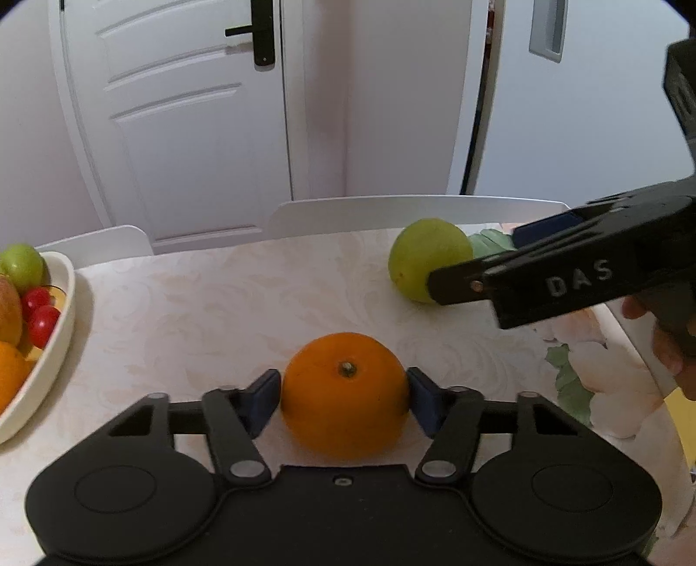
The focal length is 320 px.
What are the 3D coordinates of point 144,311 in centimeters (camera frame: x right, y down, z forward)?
(-14.5, 0.8, 20.3)

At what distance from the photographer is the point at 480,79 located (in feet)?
0.767

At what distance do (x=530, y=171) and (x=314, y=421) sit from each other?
357 millimetres

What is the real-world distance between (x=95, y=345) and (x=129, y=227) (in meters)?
0.099

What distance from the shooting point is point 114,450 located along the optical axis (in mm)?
56

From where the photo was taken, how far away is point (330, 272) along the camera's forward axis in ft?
0.760

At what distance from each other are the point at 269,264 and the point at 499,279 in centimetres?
17.3

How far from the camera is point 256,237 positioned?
126.4cm

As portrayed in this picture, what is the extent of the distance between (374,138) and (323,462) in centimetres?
63.0

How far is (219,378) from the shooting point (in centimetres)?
17.1

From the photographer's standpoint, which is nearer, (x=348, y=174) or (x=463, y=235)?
(x=463, y=235)

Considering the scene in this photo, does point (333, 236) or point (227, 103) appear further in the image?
point (227, 103)

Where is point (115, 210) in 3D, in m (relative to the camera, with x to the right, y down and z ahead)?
(-0.925, -0.365, 1.035)

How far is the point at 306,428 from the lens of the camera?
0.120 metres

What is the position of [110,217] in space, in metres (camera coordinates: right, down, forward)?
(-0.961, -0.342, 1.049)

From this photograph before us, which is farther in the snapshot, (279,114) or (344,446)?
(279,114)

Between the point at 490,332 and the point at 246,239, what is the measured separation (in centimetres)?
120.6

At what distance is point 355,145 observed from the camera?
2.776 feet

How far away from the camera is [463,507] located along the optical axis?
49 mm

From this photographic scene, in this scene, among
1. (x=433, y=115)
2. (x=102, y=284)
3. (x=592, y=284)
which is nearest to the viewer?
(x=592, y=284)

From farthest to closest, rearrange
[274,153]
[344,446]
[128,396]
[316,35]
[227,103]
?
[274,153] > [227,103] > [316,35] > [128,396] > [344,446]

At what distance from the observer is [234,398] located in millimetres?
105

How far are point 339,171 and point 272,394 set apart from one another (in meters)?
1.102
